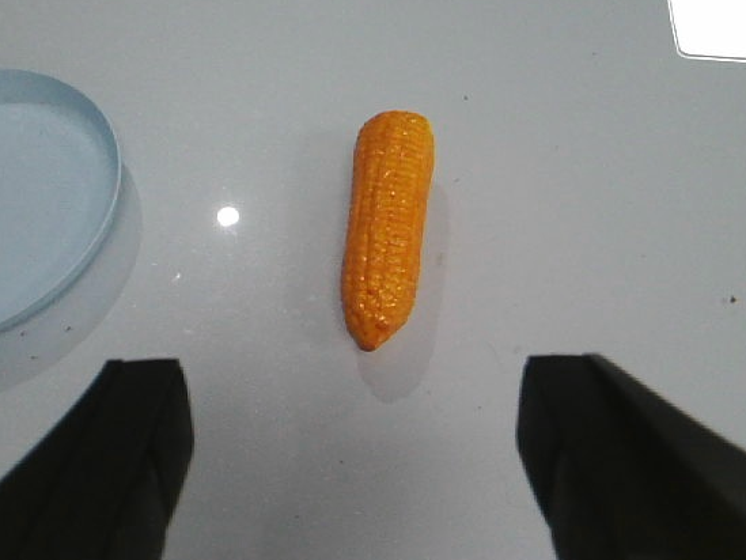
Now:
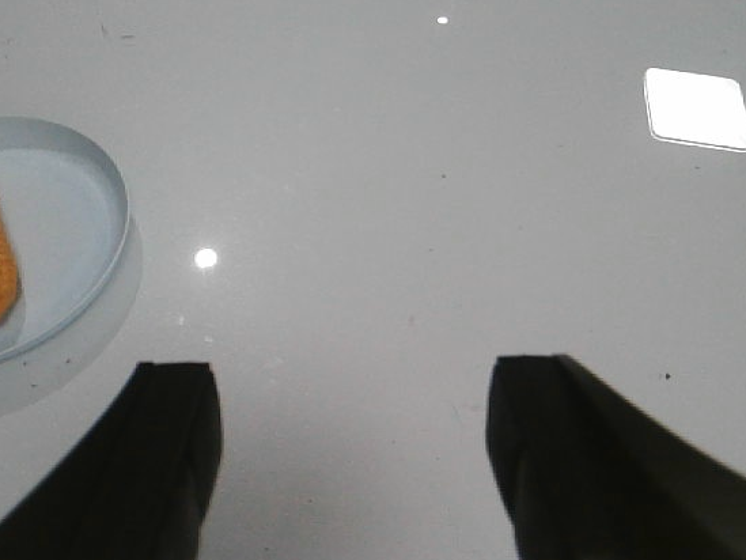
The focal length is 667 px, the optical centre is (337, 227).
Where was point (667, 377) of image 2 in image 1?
[732, 300]
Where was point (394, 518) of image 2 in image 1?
[434, 475]
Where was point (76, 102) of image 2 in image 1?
[58, 49]
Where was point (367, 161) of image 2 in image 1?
[379, 87]
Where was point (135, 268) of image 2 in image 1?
[133, 224]
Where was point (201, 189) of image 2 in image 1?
[199, 133]
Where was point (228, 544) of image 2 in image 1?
[254, 513]
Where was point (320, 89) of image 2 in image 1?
[322, 12]
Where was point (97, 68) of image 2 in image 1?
[77, 10]
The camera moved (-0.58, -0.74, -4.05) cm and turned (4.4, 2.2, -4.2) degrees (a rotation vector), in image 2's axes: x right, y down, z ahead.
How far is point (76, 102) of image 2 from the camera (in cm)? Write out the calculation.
In image 1: (58, 49)
Lens distortion: small
With the camera's turn undone = (58, 49) rotated by (-4.4, -2.2, 4.2) degrees = (45, 80)
Disparity in x = 45 - 76 = -31 px
Pixels from centre = 45 - 337 = -292 px
Depth = (focal length * move right - pixels from centre * move ahead) / disparity = (667 * (-0.58) - (-292) * (-4.05)) / (-31) = (-386.86 - 1182.6) / (-31) = -1569.46 / (-31) = 50.6 cm
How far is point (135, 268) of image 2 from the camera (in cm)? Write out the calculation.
In image 1: (133, 224)
Lens distortion: small
With the camera's turn undone = (133, 224) rotated by (-4.4, -2.2, 4.2) degrees = (103, 259)
Disparity in x = 103 - 135 = -32 px
Pixels from centre = 103 - 337 = -234 px
Depth = (focal length * move right - pixels from centre * move ahead) / disparity = (667 * (-0.58) - (-234) * (-4.05)) / (-32) = (-386.86 - 947.7) / (-32) = -1334.56 / (-32) = 41.7 cm
